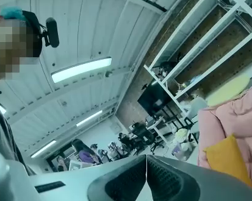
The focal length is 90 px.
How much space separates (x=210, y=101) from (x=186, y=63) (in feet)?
4.007

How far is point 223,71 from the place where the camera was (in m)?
1.197

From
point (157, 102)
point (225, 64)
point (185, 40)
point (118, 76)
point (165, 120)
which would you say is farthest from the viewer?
point (118, 76)

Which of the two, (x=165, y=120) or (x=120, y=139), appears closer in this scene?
(x=165, y=120)

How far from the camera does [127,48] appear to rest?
2.528 metres

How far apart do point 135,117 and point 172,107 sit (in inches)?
89.32

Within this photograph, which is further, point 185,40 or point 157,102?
point 157,102

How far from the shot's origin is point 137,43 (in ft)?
8.265

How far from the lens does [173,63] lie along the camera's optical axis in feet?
5.715

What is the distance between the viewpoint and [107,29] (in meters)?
1.721

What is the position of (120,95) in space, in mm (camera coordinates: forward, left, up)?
(4816, 284, 236)

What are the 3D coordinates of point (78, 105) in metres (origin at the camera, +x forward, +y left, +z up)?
(3.380, 1.743, -0.162)

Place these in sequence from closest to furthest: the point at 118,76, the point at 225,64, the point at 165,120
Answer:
the point at 225,64
the point at 165,120
the point at 118,76

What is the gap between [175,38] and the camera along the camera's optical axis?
1.378 metres

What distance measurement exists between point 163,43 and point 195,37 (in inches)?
32.40

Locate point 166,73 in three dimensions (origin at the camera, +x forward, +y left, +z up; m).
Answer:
(1.686, -0.785, 0.546)

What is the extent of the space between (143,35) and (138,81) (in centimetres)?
151.9

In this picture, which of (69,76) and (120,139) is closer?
(69,76)

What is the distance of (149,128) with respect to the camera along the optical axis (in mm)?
2760

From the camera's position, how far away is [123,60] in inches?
114.30

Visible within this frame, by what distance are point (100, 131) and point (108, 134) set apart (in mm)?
473

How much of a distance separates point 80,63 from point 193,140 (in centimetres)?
262.6

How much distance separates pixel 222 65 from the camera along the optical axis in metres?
1.176
